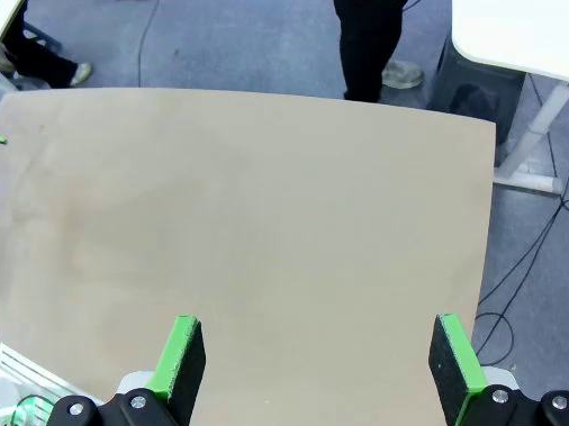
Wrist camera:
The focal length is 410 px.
Along the camera's viewing axis, the point at <228, 63> is 72 inches out.
From the camera, the point at <141, 21> is more distant than the point at <72, 208> by 53 inches.
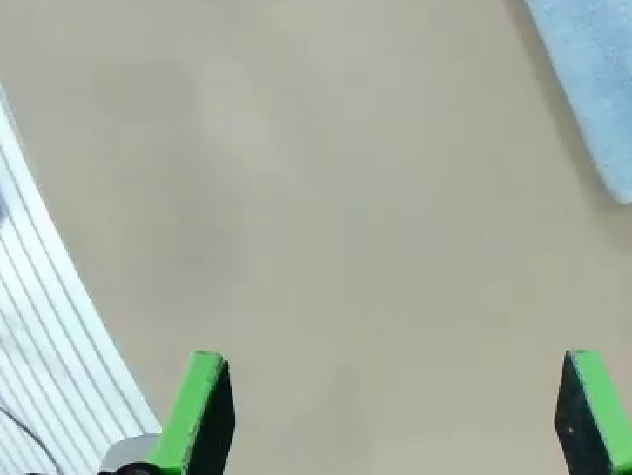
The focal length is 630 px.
Along the camera's viewing axis, the point at <498, 6> is 12 inches out.
From the camera, the point at <54, 401> is more distant than the point at <89, 68> by 11 inches.
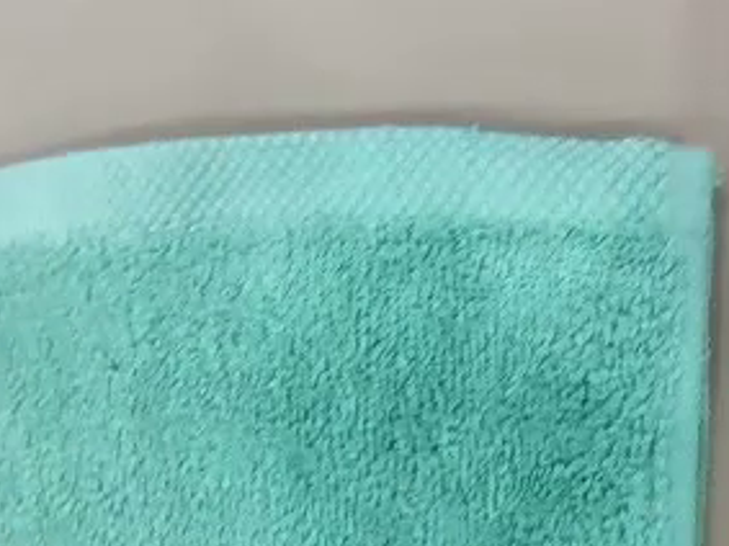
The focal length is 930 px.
Along the camera's viewing axis, the point at <519, 503> is 6 inches out.
